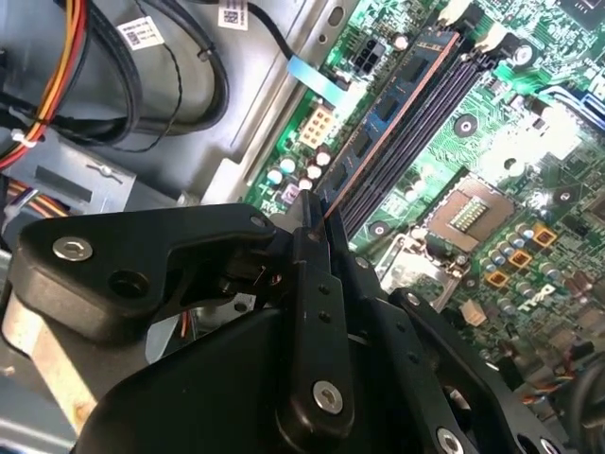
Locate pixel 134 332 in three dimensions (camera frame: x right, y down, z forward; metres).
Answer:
(-0.030, 0.019, 0.067)

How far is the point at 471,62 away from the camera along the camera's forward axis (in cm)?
17.3

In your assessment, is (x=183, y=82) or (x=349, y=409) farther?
(x=183, y=82)

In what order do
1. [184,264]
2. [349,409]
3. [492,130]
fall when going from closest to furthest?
1. [349,409]
2. [184,264]
3. [492,130]

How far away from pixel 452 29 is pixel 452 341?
0.13 metres

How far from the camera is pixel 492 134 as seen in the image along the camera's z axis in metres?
0.20

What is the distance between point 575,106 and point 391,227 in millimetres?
107

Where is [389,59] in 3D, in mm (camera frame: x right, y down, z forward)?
(42, -79, 176)

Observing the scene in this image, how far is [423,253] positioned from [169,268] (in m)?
0.18

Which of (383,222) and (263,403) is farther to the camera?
(383,222)

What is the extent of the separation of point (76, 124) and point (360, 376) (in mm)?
184

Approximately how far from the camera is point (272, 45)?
0.634 ft

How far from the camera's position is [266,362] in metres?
0.07

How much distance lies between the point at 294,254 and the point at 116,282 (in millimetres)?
52

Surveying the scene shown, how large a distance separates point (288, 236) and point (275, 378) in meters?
0.06

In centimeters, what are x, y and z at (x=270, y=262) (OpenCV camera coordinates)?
(-0.9, 1.1, 11.1)

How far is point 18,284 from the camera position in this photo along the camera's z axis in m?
0.07

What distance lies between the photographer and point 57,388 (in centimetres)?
6.4

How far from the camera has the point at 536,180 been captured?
20.7 cm

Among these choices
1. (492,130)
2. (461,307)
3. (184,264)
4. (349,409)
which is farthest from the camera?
(461,307)

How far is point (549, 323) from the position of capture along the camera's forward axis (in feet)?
0.85

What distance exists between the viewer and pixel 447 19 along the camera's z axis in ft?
0.52

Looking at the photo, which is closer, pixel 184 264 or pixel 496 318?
pixel 184 264
